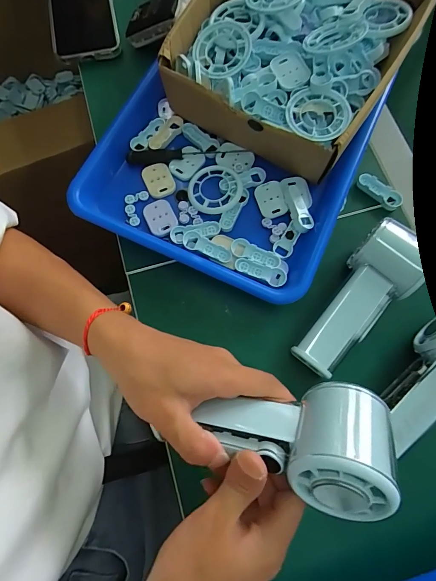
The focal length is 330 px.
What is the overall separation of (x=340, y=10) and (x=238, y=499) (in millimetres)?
435

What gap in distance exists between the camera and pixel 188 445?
20.7cm

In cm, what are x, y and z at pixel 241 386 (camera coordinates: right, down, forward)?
(1.6, 6.5, 22.5)

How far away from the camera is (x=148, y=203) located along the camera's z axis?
353mm

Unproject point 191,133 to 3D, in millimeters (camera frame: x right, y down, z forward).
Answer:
(-30, -175, 374)

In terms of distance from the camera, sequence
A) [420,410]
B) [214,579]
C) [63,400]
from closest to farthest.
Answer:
[214,579] → [420,410] → [63,400]

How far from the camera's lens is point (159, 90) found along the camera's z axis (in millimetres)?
379

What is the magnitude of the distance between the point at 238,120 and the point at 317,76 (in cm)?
8.4

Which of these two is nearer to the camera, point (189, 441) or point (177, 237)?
point (189, 441)

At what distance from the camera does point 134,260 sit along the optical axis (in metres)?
0.334

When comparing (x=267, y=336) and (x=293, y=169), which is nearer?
(x=267, y=336)

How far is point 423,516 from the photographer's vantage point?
0.952 ft

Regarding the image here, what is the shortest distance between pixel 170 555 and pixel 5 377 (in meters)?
0.171

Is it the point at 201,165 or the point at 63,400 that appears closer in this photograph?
the point at 63,400

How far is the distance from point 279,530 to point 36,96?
0.931m

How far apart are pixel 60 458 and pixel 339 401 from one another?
23.5 centimetres

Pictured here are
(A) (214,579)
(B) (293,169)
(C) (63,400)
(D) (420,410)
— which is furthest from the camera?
(B) (293,169)

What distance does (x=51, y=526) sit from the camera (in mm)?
256

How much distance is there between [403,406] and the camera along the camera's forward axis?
0.269 metres

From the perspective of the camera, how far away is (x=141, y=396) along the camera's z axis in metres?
0.218

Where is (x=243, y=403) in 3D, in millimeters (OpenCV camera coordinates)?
(18, 77, 228)

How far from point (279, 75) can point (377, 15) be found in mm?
124

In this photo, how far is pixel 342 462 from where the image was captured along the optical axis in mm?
172
